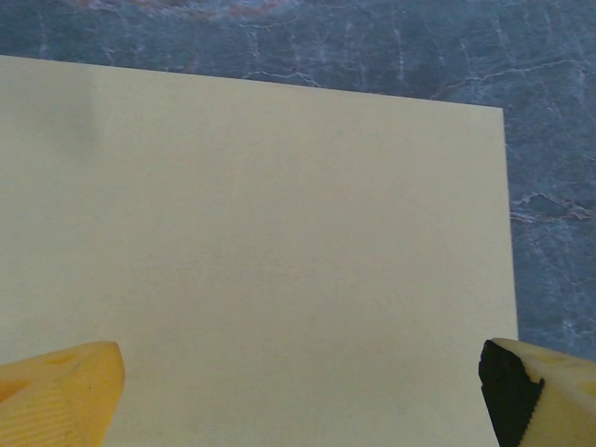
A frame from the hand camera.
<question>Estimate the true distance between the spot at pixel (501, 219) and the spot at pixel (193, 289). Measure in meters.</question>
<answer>Around 0.114 m.</answer>
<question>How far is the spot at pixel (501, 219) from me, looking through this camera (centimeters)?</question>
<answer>Around 13.7 cm.</answer>
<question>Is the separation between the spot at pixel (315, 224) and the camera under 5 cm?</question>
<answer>No.</answer>
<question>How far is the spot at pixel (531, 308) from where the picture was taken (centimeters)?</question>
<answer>Around 13.2 cm.</answer>
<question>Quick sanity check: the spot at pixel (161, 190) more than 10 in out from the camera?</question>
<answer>No.</answer>
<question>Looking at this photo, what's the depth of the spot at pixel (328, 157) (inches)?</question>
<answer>Around 5.2 in.</answer>
